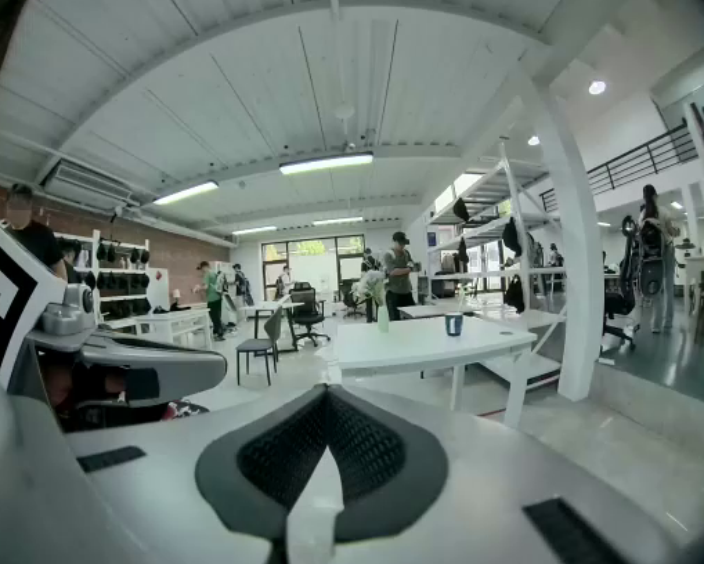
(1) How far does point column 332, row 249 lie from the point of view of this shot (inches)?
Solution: 230.2 in
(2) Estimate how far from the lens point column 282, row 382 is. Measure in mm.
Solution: 2474 mm
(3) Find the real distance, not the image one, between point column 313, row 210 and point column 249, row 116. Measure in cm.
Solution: 351.5 cm
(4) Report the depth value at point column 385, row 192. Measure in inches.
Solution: 212.5 in
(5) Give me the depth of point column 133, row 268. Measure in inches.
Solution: 120.0 in
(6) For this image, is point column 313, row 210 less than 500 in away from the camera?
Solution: yes
